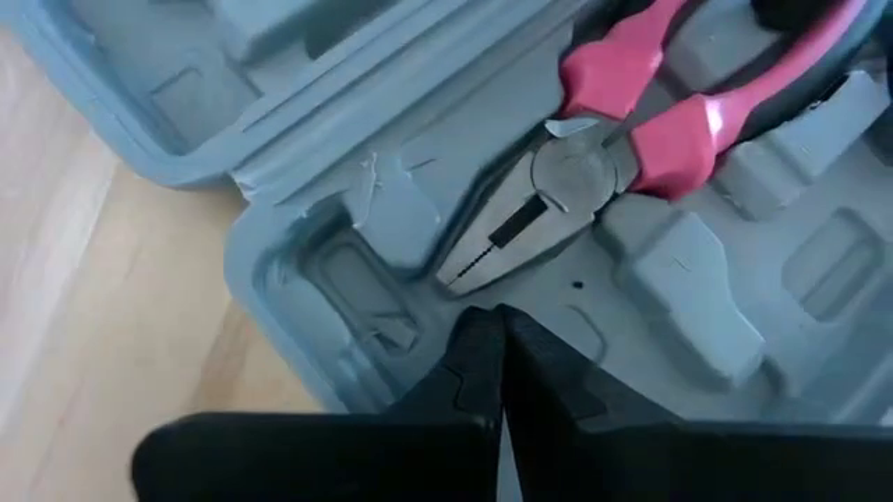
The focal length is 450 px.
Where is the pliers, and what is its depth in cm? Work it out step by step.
Location: (593, 165)
Endpoints: (567, 58), (701, 185)
Size in pixels = sqrt((701 - 567)^2 + (185 - 58)^2) = 185 px
Real size: about 4.1 cm
Depth = focal length * real size / size in pixels = 450 * 4.1 / 185 = 10.0 cm
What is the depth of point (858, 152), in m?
0.121
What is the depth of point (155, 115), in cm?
9.6
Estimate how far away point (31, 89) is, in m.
0.101
